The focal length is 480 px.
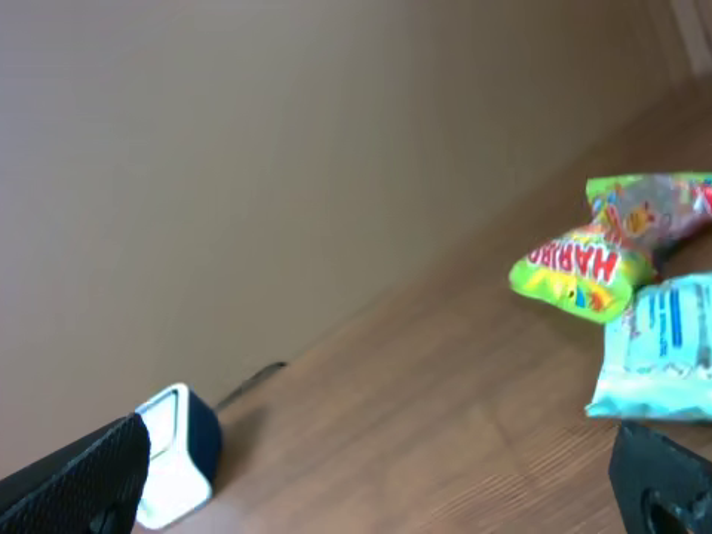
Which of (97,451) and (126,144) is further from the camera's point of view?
(126,144)

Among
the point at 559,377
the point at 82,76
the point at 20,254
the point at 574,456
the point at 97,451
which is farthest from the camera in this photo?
the point at 20,254

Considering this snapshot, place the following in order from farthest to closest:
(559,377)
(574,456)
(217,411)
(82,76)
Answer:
(217,411) > (82,76) > (559,377) > (574,456)

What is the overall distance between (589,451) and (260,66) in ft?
1.630

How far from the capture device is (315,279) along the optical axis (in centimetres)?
63.2

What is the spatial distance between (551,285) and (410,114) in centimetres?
29.7

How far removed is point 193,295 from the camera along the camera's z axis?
61.3 centimetres

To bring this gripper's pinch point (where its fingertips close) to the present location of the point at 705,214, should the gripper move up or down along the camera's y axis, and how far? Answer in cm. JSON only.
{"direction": "up", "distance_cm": 7.4}

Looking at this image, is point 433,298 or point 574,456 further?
point 433,298

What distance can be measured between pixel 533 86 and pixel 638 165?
16.9cm

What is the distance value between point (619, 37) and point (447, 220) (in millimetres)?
323

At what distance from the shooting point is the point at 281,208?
1.960 feet

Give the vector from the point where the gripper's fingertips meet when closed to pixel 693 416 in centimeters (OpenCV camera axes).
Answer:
(17.2, 4.4, 14.7)

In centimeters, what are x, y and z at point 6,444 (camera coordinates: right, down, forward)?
(-44.5, 22.7, 63.3)

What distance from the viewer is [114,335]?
2.010 feet

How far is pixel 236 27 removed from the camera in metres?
0.532

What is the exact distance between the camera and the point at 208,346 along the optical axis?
0.636 m

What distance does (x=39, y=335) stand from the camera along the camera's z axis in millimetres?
598

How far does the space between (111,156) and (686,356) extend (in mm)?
571

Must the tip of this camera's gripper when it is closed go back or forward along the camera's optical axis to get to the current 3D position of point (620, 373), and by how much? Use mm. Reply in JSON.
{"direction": "forward", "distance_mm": 174}

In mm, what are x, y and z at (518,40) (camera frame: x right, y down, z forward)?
(202, -280, 583)

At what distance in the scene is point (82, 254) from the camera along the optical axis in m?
0.578

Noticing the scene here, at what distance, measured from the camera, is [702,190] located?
34.3cm

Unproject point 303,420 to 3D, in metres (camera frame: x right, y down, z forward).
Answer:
(-0.055, 0.163, 0.515)

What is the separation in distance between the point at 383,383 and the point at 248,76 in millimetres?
370

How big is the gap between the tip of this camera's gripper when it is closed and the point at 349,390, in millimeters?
424

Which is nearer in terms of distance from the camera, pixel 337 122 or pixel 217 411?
pixel 337 122
